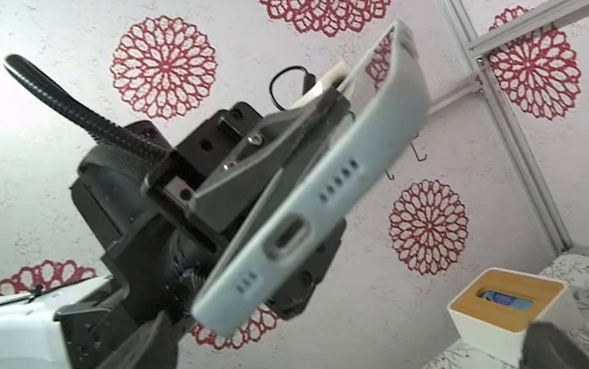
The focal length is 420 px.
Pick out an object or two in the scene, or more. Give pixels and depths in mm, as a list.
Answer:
- pale grey rubbery phone case (319, 198): 83 mm

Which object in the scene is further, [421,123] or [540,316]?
[540,316]

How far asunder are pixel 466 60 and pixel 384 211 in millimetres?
341

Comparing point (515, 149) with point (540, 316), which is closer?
point (540, 316)

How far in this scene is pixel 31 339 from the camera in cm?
33.7

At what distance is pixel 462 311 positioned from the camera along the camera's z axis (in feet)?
2.295

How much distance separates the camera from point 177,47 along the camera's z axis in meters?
0.736

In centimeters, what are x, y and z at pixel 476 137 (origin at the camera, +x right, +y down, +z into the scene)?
(38.1, -9.1, 82.1)

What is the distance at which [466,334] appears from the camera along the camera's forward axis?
2.307 ft

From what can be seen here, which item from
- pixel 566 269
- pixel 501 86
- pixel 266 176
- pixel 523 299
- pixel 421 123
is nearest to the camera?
pixel 421 123

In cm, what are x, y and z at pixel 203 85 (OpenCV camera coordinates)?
(-15.7, -16.8, 74.5)

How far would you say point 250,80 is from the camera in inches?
29.69

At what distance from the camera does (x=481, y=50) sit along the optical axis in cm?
75.5

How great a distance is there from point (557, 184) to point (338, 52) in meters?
0.499

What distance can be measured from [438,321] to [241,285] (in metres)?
0.811

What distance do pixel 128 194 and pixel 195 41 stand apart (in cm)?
51.7

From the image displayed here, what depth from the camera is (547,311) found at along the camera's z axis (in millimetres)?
579

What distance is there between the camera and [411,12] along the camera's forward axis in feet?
2.596
